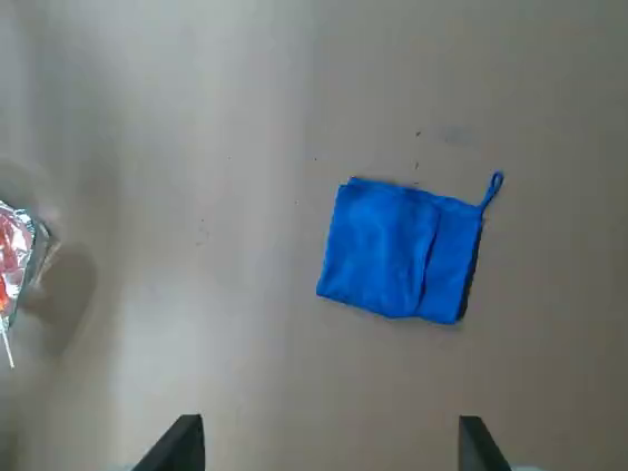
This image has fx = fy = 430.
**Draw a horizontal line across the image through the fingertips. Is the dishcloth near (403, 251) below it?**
No.

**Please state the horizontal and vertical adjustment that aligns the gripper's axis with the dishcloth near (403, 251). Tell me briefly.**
Needs 6.0cm right and 3.5cm up to point at the dishcloth near (403, 251).

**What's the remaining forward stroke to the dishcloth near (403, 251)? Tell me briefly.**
34.8cm along the approach axis.

